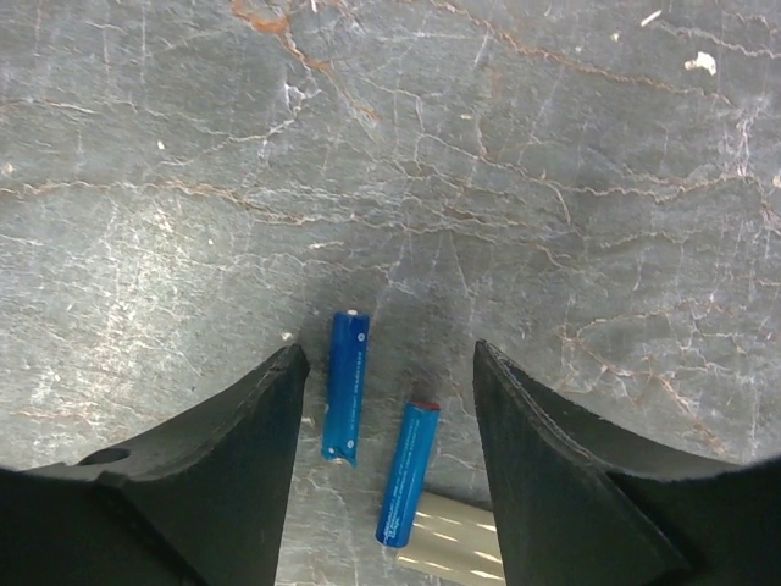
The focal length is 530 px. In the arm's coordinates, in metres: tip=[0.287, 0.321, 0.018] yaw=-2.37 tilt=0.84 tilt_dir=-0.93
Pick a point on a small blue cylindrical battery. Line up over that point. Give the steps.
Small blue cylindrical battery: at (421, 412)
Going straight down, the gripper lands at: (383, 350)
Gap right in the image ≈ 0.010 m
Gap up in the image ≈ -0.017 m
Image right, in the arm's axes = (cos(yaw), sin(yaw)) = (cos(-2.37), sin(-2.37)) = (-0.717, -0.697)
Image up, in the arm's axes = (-sin(yaw), cos(yaw)) = (0.697, -0.717)
Move = gap right × image right + gap up × image up = 0.010 × (-0.717, -0.697) + (-0.017) × (0.697, -0.717) = (-0.019, 0.005) m
Target = tip + move = (0.287, 0.321) + (-0.019, 0.005) = (0.268, 0.326) m
Distance to move = √((-0.019)² + 0.005²) = 0.01965 m
Already lined up (within 0.02 m)? 0.01965 < 0.02, so yes
